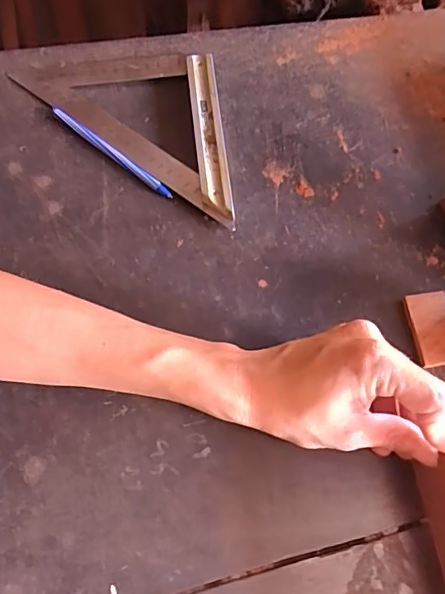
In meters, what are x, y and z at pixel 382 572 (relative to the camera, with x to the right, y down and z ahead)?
(0.100, 0.176, 0.316)

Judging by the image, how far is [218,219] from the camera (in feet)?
1.33

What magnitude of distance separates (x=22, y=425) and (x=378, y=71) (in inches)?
17.50

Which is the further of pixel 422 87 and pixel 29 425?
pixel 422 87

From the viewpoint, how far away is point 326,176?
0.44m

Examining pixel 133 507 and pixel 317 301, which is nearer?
pixel 133 507

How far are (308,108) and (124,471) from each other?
1.149 feet

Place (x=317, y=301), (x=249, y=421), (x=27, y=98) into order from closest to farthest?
(x=249, y=421) → (x=317, y=301) → (x=27, y=98)

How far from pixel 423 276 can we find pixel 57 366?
287 mm

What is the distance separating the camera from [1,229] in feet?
1.27

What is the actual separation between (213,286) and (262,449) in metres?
0.13

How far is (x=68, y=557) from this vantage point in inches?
11.97

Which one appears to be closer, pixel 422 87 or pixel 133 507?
pixel 133 507

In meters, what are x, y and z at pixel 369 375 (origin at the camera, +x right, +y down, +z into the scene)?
(0.081, 0.045, 0.284)

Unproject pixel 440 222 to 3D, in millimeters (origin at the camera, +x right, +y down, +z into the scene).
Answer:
(176, -59, 426)

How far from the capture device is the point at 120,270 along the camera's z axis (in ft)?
1.27

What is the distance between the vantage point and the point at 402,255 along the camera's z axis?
41.2 cm

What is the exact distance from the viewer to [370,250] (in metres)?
0.41

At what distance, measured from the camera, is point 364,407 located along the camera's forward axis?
0.30m

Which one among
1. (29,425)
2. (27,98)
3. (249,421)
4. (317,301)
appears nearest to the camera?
(249,421)

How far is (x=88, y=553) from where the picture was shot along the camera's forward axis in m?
0.31

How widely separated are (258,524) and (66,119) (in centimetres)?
36.5

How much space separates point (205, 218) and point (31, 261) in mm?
145
